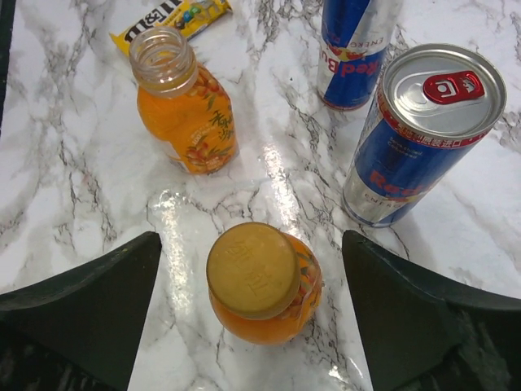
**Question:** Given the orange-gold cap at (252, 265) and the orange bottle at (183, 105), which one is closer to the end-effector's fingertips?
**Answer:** orange-gold cap

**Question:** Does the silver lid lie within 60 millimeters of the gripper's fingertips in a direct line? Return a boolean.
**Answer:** false

